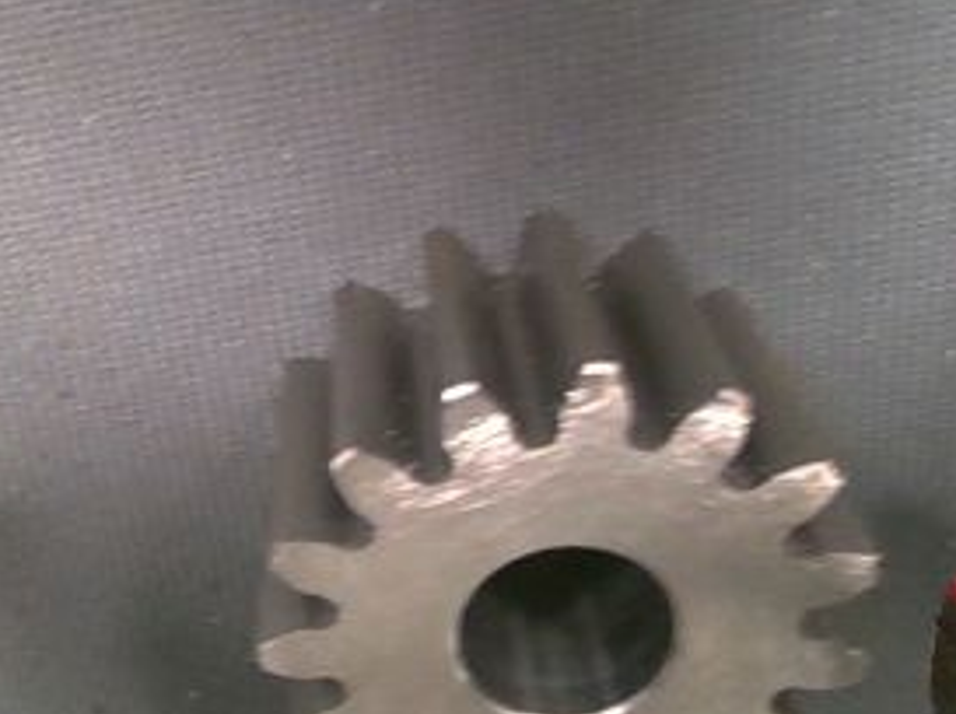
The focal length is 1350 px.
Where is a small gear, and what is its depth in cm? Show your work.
Position in the image: (555, 537)
Opposite edges: (275, 510), (875, 564)
Size in the image = sqrt((875 - 275)^2 + (564 - 510)^2) = 602 px
Real size ≈ 4.0 cm
Depth = focal length * real size / size in the image = 1350 * 4.0 / 602 = 9.0 cm
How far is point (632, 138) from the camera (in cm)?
10.3
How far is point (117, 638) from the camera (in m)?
0.125
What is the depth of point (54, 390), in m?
0.113
